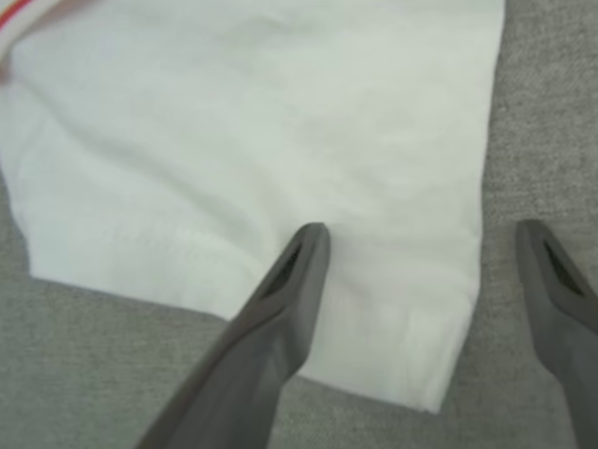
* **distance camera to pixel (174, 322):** 5 in
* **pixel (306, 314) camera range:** 4 in
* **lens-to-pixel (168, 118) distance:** 5 in
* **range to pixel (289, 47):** 4 in
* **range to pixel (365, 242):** 4 in
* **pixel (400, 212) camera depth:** 4 in
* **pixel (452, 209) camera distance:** 4 in
